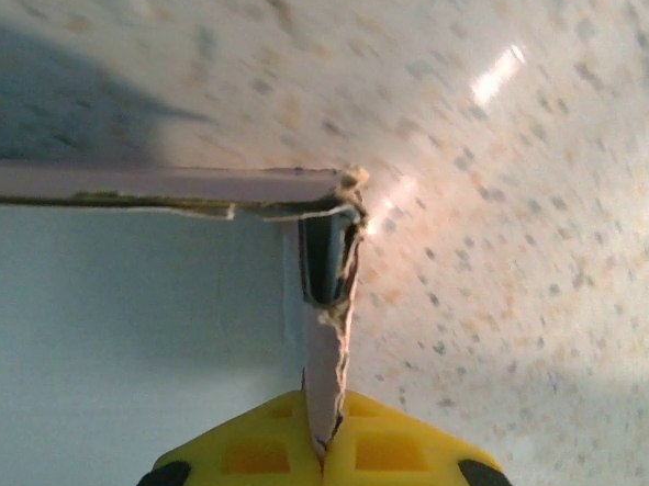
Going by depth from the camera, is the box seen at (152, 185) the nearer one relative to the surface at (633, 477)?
yes
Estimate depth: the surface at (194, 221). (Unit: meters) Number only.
0.086
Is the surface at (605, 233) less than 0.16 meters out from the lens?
yes
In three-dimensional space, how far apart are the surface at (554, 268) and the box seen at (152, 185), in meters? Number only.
0.090
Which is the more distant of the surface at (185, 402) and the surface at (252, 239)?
surface at (185, 402)
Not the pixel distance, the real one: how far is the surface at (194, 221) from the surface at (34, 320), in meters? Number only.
0.044
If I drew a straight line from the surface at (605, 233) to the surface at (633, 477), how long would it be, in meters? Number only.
0.123
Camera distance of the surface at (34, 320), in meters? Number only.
0.092
